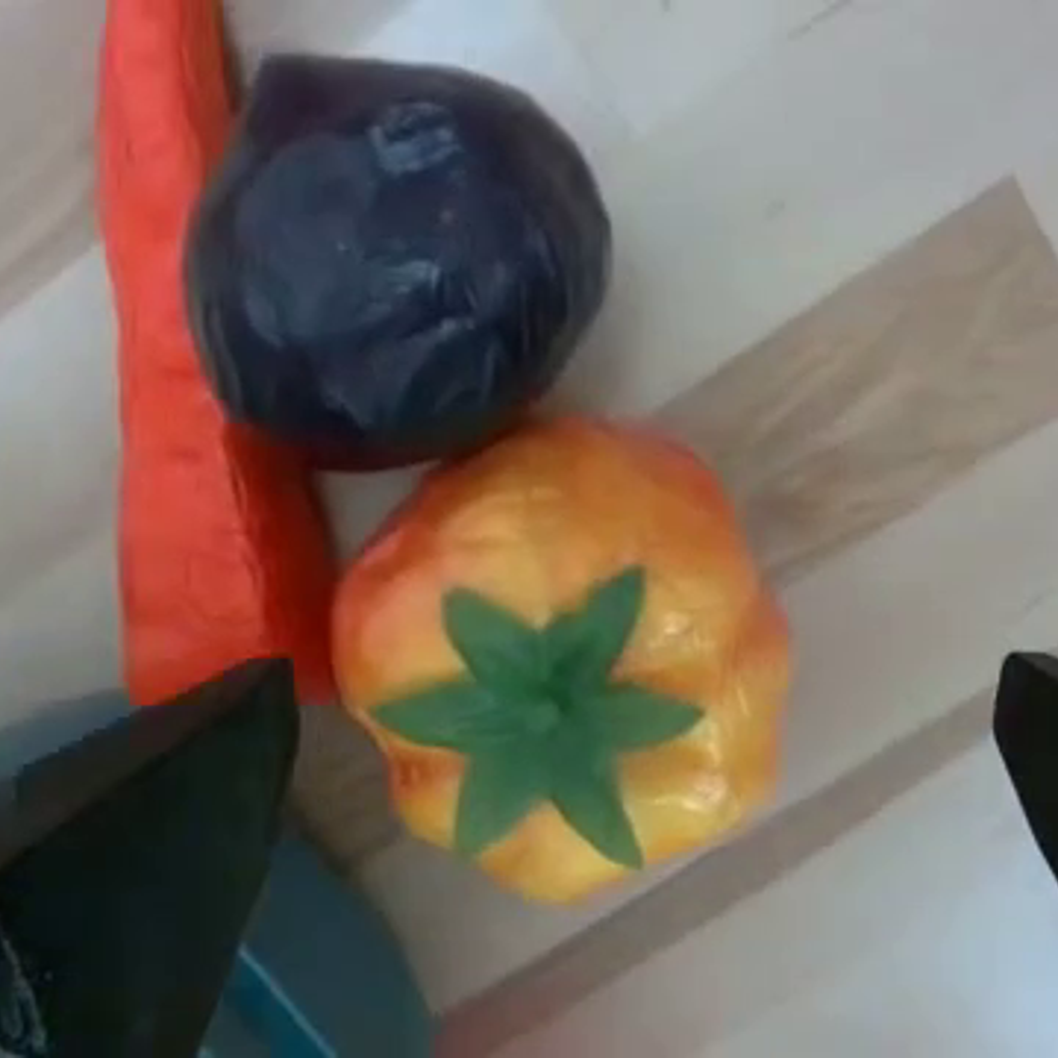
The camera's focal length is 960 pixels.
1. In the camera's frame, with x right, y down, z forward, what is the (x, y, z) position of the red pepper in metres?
[-0.058, 0.006, 0.166]
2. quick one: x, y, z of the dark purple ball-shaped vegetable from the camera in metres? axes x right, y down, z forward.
[-0.021, -0.039, 0.124]
